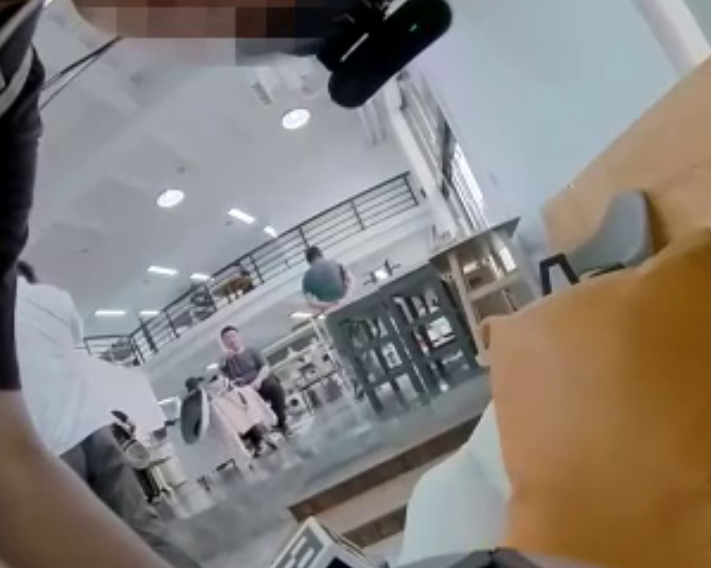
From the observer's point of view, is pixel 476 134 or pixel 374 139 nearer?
pixel 476 134

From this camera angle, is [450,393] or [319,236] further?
[319,236]

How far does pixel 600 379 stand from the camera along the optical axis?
298mm

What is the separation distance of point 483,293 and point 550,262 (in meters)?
0.669

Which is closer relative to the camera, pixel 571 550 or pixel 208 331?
pixel 571 550

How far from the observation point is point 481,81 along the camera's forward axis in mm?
2105

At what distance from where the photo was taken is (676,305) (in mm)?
279

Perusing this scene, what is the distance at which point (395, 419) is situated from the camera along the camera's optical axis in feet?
6.690

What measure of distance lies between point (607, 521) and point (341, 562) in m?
0.242

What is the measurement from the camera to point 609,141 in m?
1.096

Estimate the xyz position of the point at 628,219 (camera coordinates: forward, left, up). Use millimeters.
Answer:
(977, -863, 264)

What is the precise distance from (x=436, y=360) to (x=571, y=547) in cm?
227.9

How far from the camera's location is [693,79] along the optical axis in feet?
1.993

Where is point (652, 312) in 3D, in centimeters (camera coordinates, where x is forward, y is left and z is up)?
(28.8, -30.0, -1.5)

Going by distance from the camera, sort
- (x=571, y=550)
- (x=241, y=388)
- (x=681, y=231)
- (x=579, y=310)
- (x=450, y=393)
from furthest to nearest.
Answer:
(x=241, y=388) → (x=450, y=393) → (x=681, y=231) → (x=579, y=310) → (x=571, y=550)

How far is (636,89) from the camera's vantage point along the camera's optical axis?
2.842ft

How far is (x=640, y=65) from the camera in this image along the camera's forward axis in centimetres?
80.9

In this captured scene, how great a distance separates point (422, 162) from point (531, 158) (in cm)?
286.1

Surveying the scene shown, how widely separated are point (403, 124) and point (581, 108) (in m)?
3.724

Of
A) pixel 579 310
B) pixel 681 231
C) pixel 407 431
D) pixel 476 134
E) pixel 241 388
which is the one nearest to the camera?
pixel 579 310

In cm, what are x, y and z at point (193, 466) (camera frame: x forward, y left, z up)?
(295.5, 148.9, -146.3)

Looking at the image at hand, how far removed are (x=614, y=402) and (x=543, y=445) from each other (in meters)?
0.099

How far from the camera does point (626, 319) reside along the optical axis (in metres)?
0.305
